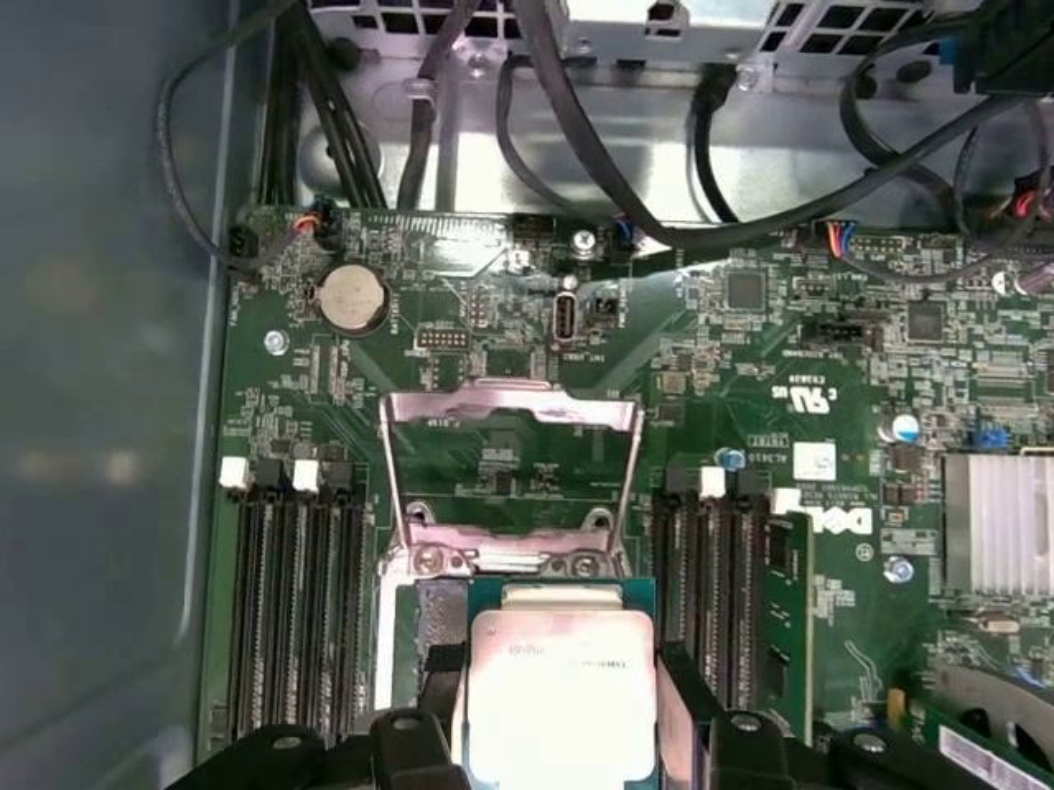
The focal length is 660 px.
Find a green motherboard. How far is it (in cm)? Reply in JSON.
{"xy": [796, 394], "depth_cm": 20.4}
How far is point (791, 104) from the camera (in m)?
0.23
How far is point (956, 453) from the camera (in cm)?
19.9
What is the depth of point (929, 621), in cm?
19.9
